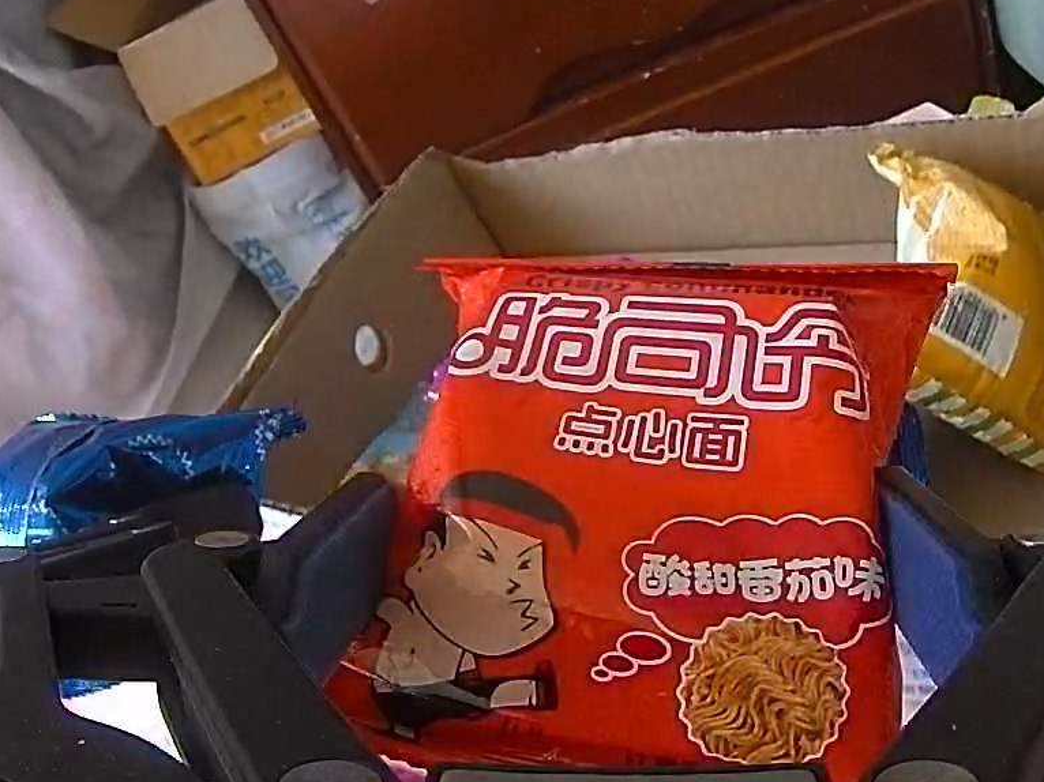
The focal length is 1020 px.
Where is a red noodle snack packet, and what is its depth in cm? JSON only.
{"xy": [658, 503], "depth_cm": 12.2}
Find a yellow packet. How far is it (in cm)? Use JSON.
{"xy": [986, 326], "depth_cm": 27.1}
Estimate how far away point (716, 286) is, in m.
0.144
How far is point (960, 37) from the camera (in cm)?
68.8
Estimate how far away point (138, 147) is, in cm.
72.8
